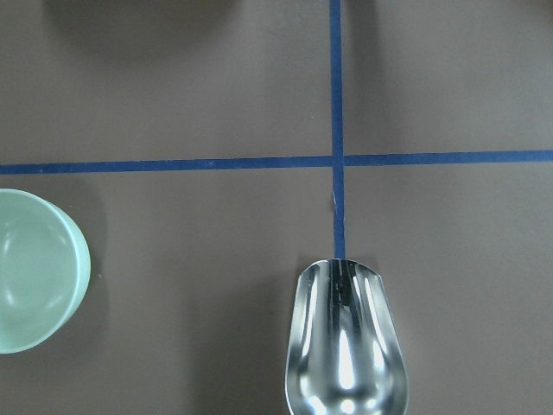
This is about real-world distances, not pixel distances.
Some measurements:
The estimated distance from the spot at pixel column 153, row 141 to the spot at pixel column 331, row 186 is 0.17 metres.
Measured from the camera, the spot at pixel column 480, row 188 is 0.36 metres away.
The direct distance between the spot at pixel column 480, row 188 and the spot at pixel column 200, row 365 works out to 0.30 metres.
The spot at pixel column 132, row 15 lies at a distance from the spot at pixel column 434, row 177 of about 0.33 metres.
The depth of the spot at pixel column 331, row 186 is 0.37 metres.
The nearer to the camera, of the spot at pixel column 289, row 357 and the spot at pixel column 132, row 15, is the spot at pixel column 289, row 357.
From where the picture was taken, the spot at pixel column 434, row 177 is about 0.36 metres away.
